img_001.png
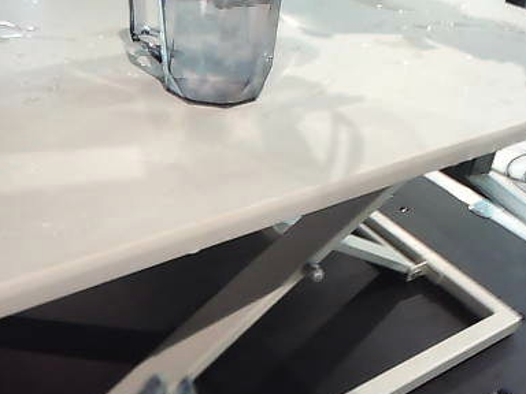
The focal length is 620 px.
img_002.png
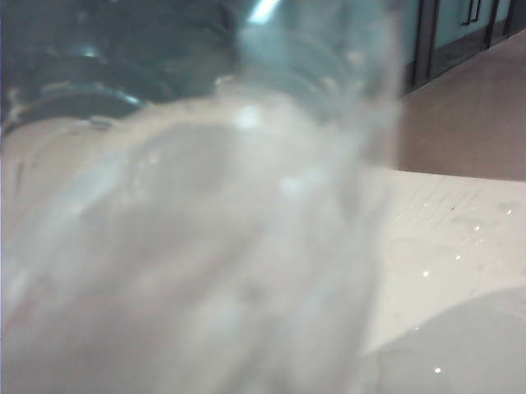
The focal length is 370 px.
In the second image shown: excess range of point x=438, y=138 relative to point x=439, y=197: 1917 mm.
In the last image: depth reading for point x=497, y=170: 1794 mm.
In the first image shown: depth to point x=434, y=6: 632 mm.
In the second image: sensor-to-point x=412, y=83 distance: 3099 mm.
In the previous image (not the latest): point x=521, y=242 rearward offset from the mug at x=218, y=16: 439 mm.
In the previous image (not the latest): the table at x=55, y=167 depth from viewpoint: 308 mm.
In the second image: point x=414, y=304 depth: 204 mm.
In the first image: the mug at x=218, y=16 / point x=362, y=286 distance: 408 mm.
